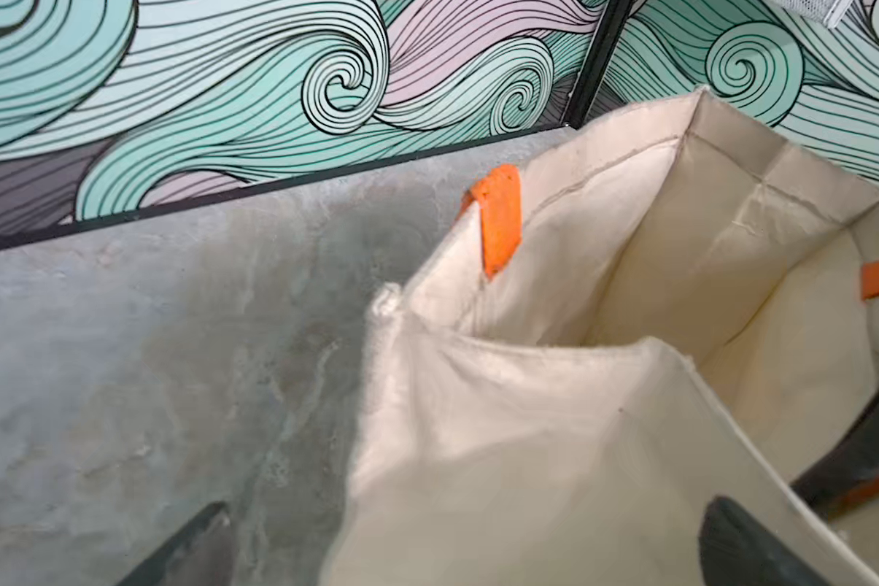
Operator: camera to the orange tag at (x=494, y=191) distance pls
Tell me briefly.
Robot: It's 19.5 cm away.
Operator: To get my fingers lined up with the orange tag at (x=494, y=191), which way and how far do I move sideways? Tell me briefly.
Robot: Should be 1.0 cm to the right.
Operator: Is the bag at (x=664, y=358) leftward or rightward of the gripper? Tell me briefly.
Robot: The bag? right.
Operator: How far ahead along the tool axis is the bag from the TCP? Tell me briefly.
Robot: Roughly 4.3 cm ahead of the tips.
